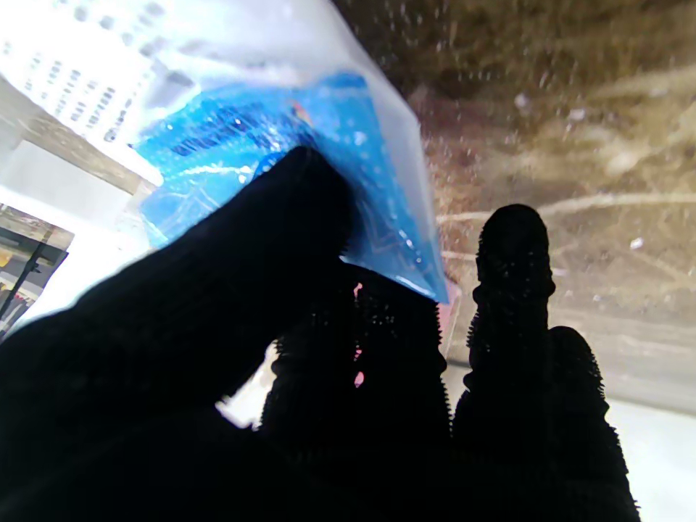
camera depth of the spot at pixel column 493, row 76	3.2 inches
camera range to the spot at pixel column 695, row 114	2.9 inches
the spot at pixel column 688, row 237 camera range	4.4 inches
